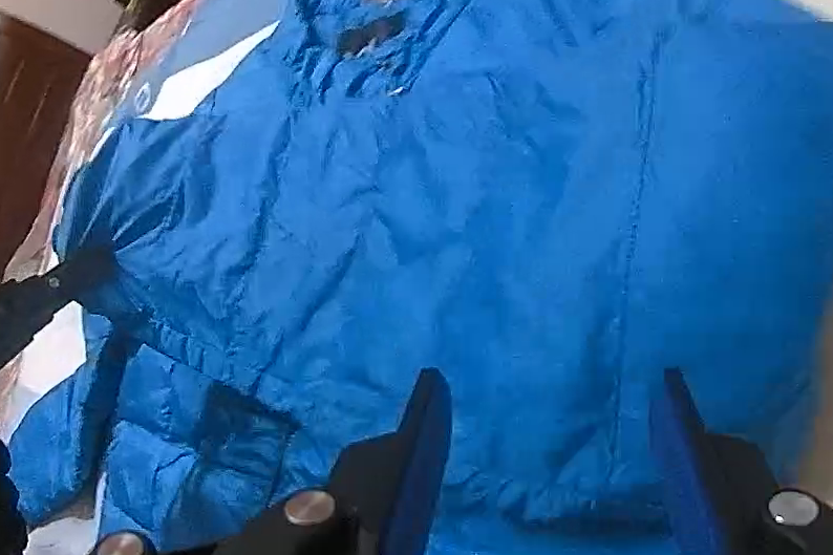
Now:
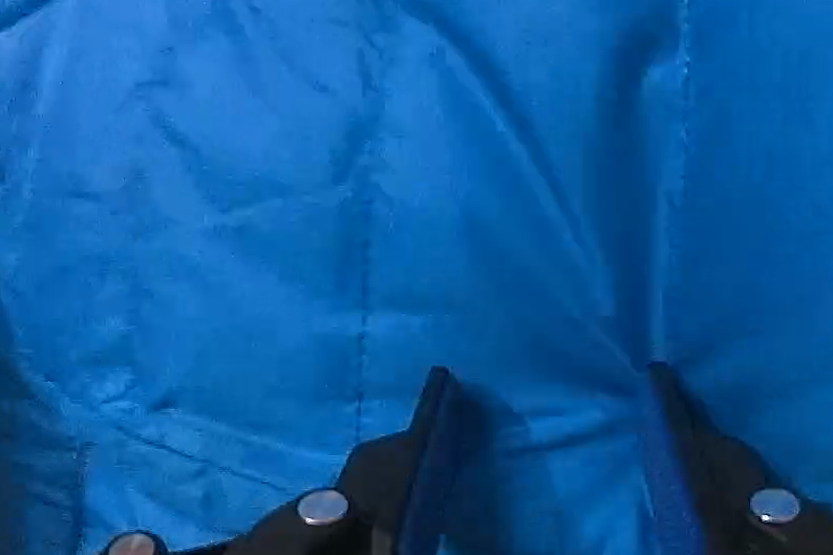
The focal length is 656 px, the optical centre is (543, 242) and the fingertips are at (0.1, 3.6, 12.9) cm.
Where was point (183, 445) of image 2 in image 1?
[365, 411]
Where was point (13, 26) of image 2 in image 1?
[249, 162]
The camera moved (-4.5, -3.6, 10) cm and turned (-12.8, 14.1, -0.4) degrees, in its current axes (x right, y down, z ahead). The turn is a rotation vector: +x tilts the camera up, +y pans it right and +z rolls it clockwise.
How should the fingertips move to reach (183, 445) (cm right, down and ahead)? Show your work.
Same point in image 1: (365, 411)
Lens distortion: too large to triangulate
Depth by eye ~ 14.1 cm
Right of the camera ~ -9.1 cm
Down from the camera ~ 5.1 cm
From the fingertips = (right, down, depth) - fingertips = (-9.1, 5.1, 14.1) - (0.1, 3.6, 12.9) = (-9.2, 1.5, 1.2) cm
Would the fingertips close on that exact spot? no
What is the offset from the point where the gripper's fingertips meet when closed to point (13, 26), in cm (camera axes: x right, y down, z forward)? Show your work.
Same point in image 1: (249, 162)
Lens distortion: too large to triangulate
Depth by eye ~ 19.5 cm
Right of the camera ~ -22.2 cm
Down from the camera ~ -9.0 cm
From the fingertips = (right, down, depth) - fingertips = (-22.2, -9.0, 19.5) - (0.1, 3.6, 12.9) = (-22.3, -12.6, 6.6) cm
Would the fingertips close on that exact spot? no
